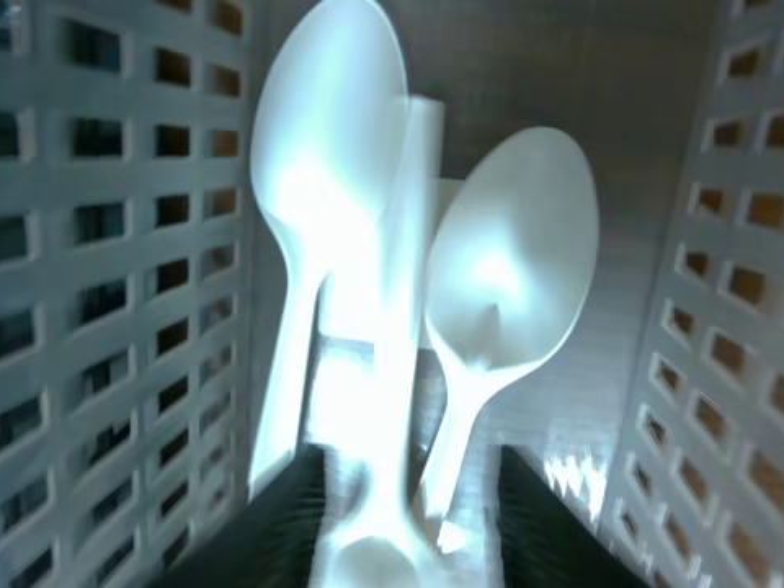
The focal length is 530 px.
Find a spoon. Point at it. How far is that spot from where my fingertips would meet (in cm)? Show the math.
Where the fingertips would meet: at (407, 486), depth ≈ 9.5 cm
Spoon: at (516, 239), depth ≈ 12.8 cm
Ahead = object depth - fingertip depth = 12.8 - 9.5 = 3.3 cm
Right of the fingertips ≈ 2.6 cm
Down from the fingertips ≈ -4.7 cm
Straight-line distance = √(ahead² + right² + down²) = √(3.3² + 2.6² + (-4.7)²) = 6.3 cm
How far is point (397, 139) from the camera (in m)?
0.127
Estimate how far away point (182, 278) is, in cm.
11.7
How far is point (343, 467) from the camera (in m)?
0.151
